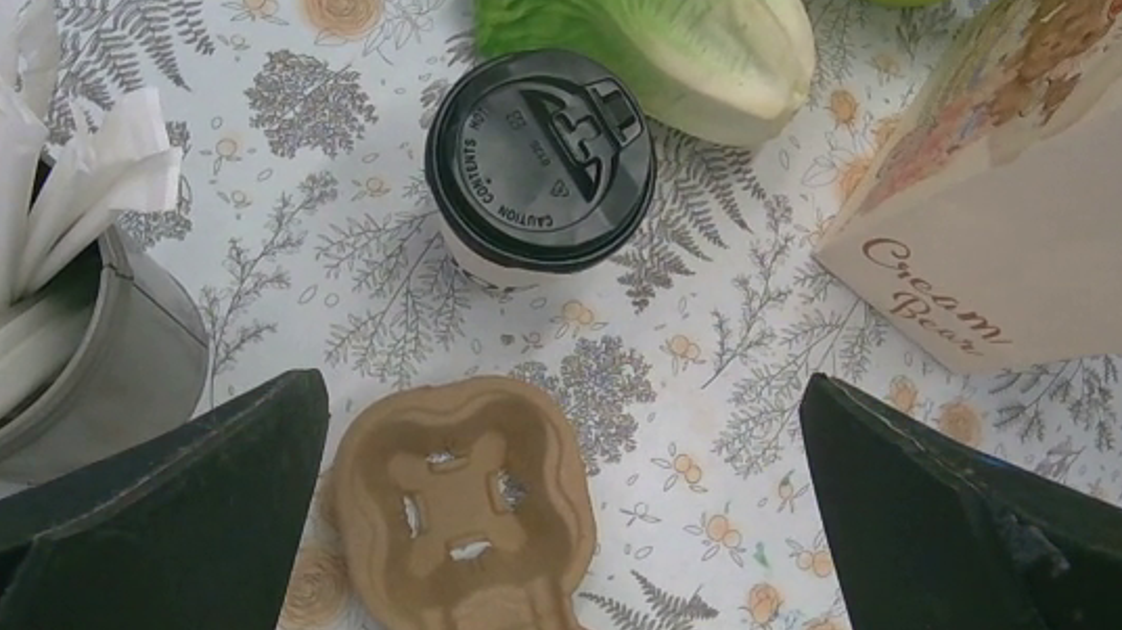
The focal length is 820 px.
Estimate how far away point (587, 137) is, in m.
0.316
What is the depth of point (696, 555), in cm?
41.0
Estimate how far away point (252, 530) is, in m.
0.117
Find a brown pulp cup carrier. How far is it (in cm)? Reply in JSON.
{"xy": [459, 484], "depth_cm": 38.9}
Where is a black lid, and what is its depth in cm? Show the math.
Position in the image: (539, 149)
Edge pixels: (425, 161), (652, 161)
Span in pixels = 652 - 425 = 227 px
Actual span ≈ 8.5 cm
Distance = focal length * actual span / span in pixels = 820 * 8.5 / 227 = 30.7 cm
